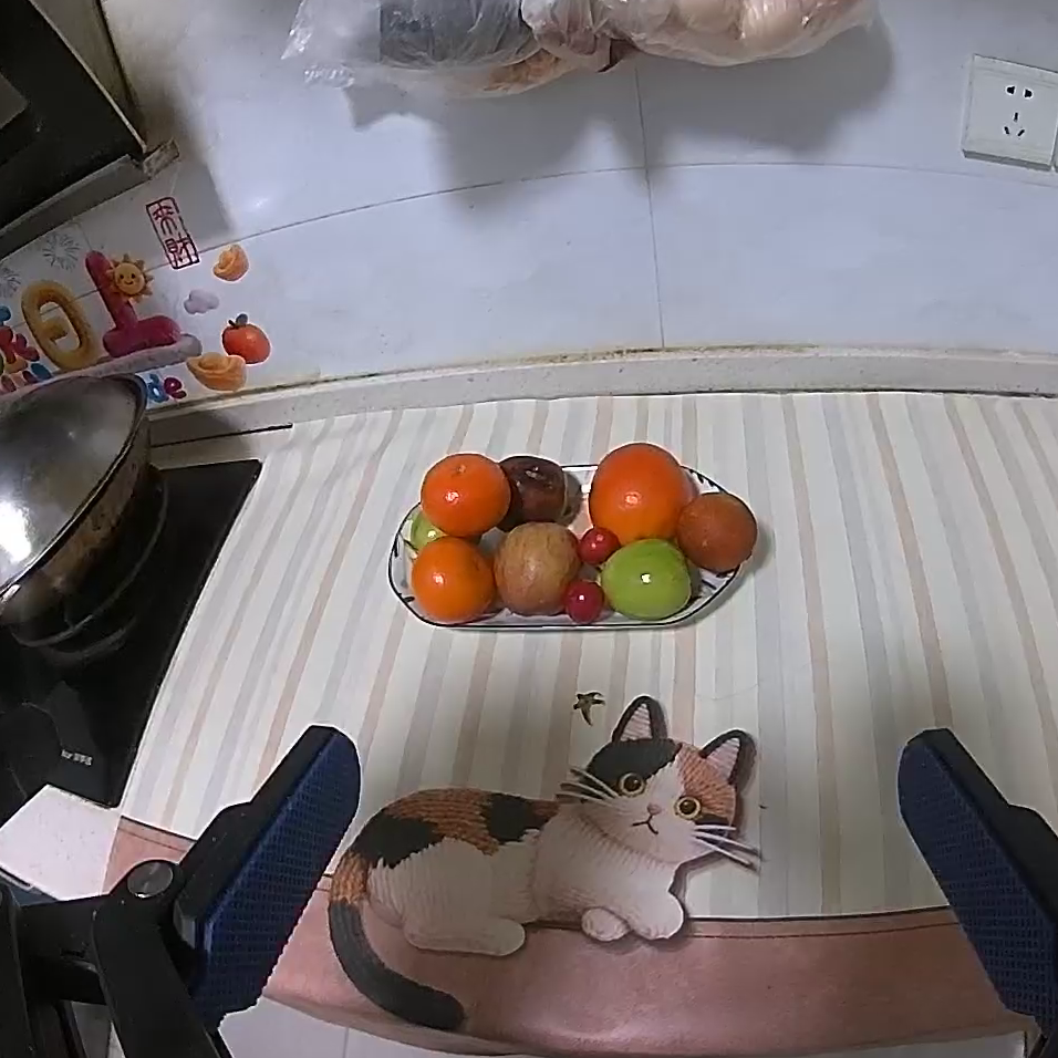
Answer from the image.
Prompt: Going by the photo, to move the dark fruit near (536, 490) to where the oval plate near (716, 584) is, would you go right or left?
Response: right

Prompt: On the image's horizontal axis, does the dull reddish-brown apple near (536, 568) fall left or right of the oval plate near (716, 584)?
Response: left

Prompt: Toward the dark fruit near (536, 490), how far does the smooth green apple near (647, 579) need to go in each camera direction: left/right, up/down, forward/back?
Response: 8.1 cm to the left, 6.3 cm up, 5.5 cm forward

